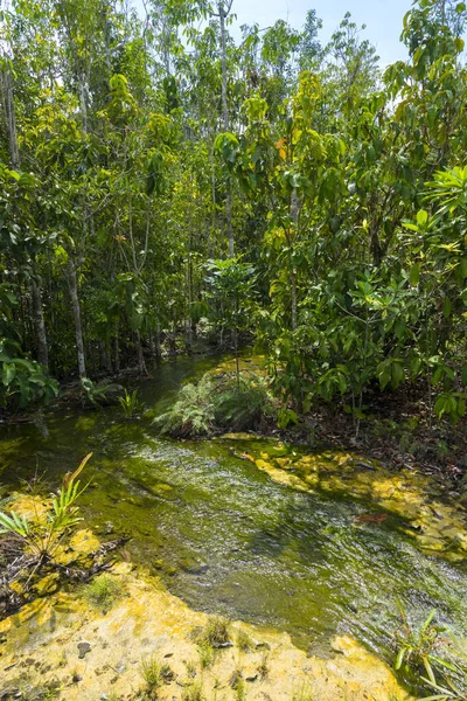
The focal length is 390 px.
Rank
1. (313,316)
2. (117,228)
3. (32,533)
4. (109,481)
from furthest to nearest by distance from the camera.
1. (117,228)
2. (313,316)
3. (109,481)
4. (32,533)

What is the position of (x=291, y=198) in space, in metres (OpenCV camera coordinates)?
(0.81, -2.15, 5.54)

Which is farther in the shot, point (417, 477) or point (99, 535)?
point (417, 477)

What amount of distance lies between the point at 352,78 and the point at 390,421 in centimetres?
1354

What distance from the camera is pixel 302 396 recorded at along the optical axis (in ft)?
18.6

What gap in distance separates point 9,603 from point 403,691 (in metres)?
2.33

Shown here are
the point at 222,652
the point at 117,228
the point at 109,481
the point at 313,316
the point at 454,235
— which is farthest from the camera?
the point at 117,228

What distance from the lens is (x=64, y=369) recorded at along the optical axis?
7902mm

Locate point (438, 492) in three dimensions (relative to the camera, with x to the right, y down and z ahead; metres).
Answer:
(2.02, 1.40, 3.87)

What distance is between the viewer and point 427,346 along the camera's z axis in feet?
14.2

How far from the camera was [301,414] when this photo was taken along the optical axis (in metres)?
5.62

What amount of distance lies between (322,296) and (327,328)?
0.49m

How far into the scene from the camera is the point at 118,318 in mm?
7422

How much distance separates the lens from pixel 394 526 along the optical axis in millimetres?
3424

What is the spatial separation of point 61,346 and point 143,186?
3.41m

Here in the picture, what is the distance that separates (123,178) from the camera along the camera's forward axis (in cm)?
680

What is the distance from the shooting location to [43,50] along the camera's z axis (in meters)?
6.91

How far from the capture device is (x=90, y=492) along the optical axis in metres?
3.99

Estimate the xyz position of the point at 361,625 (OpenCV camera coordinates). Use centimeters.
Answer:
(79, 169, 242)

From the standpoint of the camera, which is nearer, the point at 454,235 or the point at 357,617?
the point at 357,617

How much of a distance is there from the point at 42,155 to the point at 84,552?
20.6 feet

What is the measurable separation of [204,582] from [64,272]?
19.6 ft
